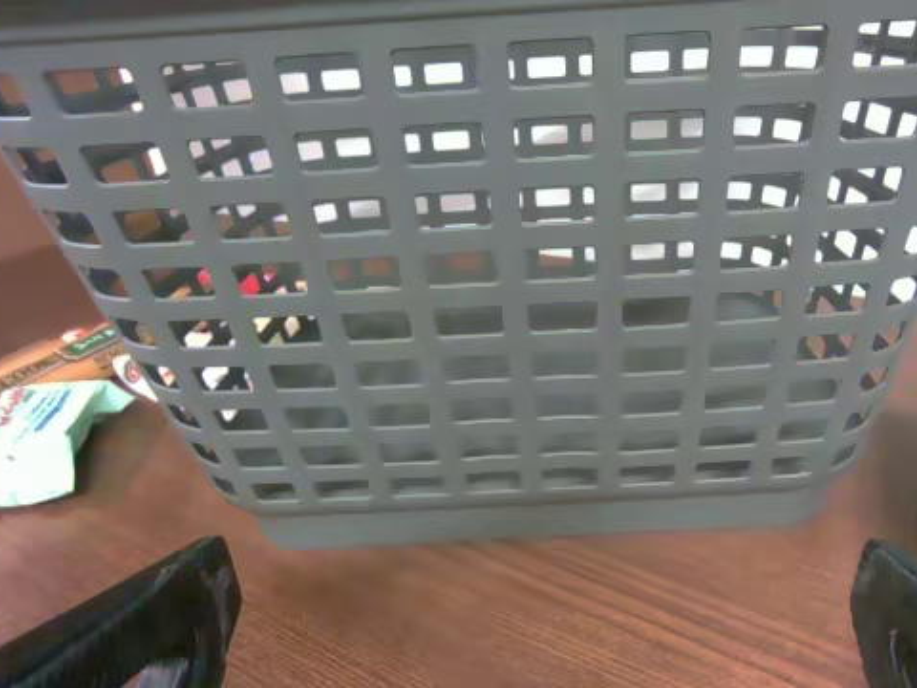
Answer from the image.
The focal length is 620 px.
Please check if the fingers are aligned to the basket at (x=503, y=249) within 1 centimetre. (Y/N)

N

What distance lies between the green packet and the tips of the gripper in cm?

The gap is 42.5 centimetres.

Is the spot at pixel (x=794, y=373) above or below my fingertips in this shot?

In the shot, the spot at pixel (x=794, y=373) is above the fingertips.

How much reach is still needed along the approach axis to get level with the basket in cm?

12.5 centimetres.

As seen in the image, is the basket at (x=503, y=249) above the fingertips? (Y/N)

Y.

